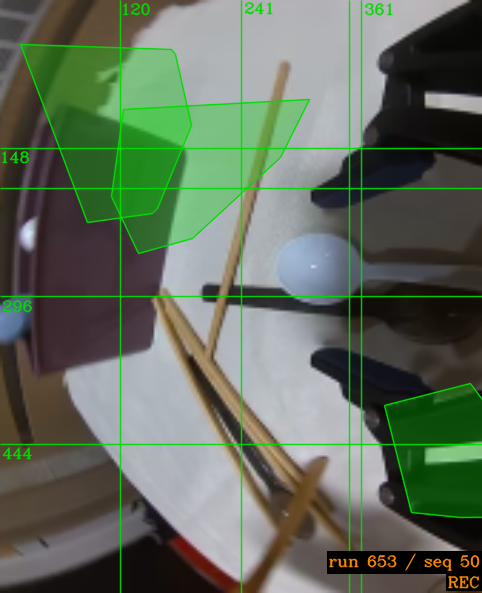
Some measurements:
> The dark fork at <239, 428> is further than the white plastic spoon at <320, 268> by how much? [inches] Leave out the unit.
1.8
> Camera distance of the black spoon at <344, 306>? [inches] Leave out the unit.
5.3
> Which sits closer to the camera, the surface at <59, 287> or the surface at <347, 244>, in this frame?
surface at <347, 244>
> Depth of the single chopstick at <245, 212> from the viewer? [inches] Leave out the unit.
6.4
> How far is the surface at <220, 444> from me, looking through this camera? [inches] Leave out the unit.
7.7
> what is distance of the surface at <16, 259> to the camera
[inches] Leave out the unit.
7.1
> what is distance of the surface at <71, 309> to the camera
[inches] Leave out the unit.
6.4
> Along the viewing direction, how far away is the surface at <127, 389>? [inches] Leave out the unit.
10.6
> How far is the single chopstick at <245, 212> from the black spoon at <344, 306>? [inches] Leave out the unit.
3.1
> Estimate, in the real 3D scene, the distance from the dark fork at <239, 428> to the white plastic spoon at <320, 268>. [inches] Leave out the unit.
4.8
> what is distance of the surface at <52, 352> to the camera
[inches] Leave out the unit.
6.2
